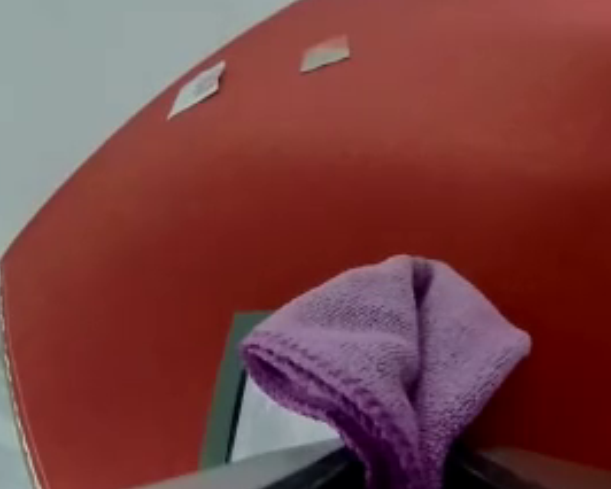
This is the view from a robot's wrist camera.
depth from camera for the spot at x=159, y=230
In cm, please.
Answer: Roughly 31.0cm from the viewpoint.
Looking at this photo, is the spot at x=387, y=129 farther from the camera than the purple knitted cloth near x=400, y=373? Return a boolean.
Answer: True
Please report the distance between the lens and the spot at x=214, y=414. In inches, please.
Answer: Roughly 6.5in from the viewpoint.
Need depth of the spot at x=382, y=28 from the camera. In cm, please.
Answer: About 41.2cm.
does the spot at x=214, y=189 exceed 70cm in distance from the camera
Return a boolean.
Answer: False
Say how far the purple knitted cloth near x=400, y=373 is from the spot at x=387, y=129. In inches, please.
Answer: I'd say 8.6in.
